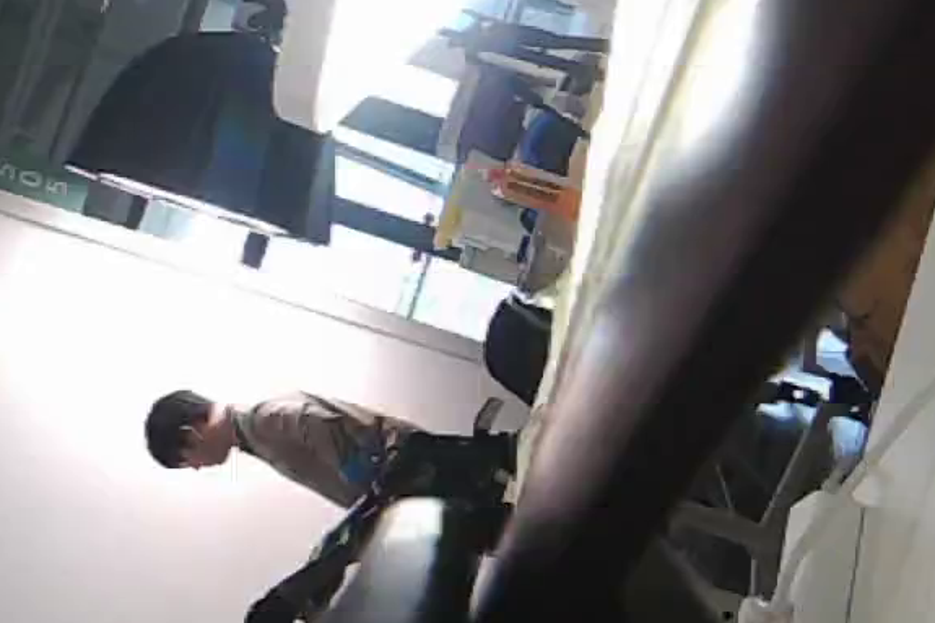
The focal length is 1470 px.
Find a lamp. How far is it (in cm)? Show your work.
Location: (189, 145)
Edges: (107, 90), (331, 154)
Span in the image = √((331 − 107)² + (154 − 90)²) = 233 px
True span ≈ 62.9 cm
Depth = focal length × true span ÷ span in the image = 1470 × 62.9 ÷ 233 = 396.8 cm
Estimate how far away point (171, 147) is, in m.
3.763
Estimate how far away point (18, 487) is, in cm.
421.8
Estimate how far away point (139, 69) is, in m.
3.967
